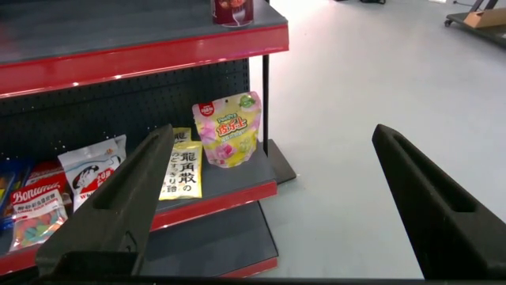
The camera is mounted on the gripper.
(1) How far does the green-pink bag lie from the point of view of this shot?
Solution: 67.5 centimetres.
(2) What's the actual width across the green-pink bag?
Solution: 16.5 centimetres.
